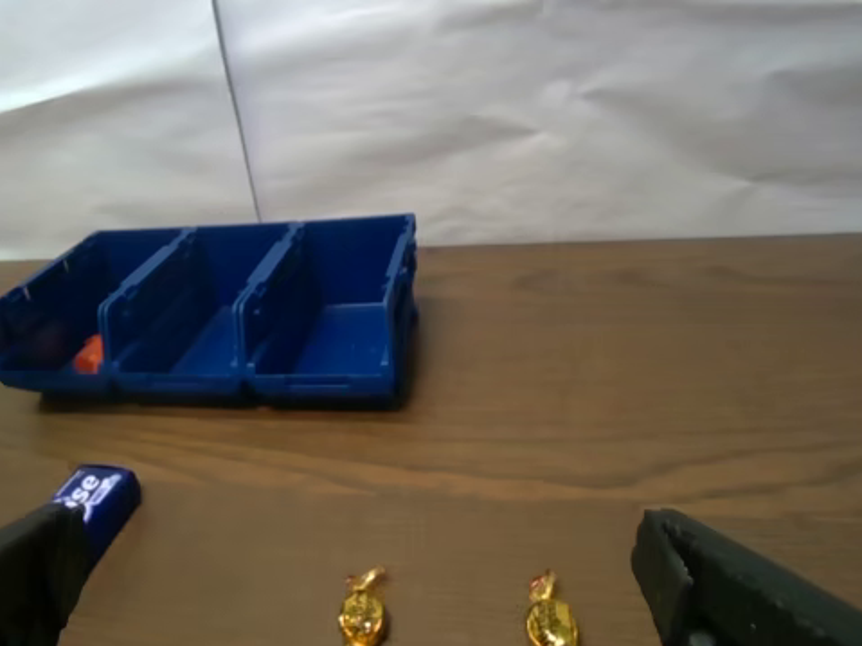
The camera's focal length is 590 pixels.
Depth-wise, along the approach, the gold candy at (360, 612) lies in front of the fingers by 10 centimeters.
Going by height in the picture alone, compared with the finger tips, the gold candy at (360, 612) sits lower.
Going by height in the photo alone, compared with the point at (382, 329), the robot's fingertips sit lower.
